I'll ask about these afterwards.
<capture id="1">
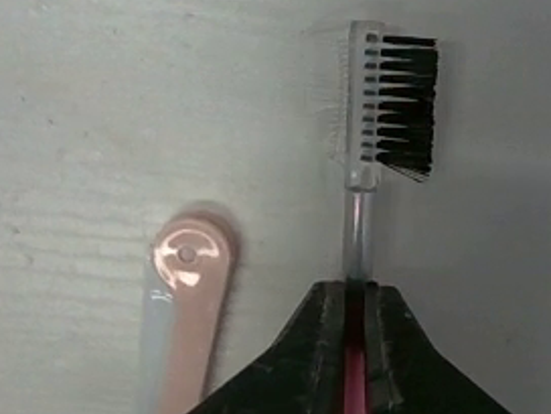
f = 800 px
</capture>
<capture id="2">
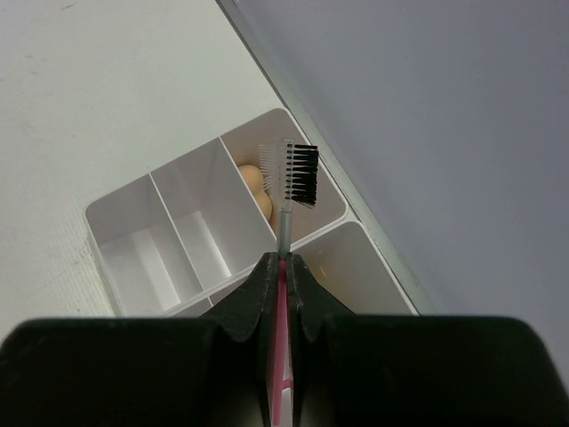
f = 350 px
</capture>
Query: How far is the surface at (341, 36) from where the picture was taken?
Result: That's 387 millimetres.
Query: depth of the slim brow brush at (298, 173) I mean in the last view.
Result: Roughly 141 millimetres.
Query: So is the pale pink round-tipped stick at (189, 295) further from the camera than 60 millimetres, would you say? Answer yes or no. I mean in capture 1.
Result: Yes
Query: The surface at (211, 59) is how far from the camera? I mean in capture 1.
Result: Looks like 148 millimetres.
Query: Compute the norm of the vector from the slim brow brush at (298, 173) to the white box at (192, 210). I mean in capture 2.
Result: About 207 millimetres.
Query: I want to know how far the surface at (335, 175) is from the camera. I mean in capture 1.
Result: I'd estimate 151 millimetres.
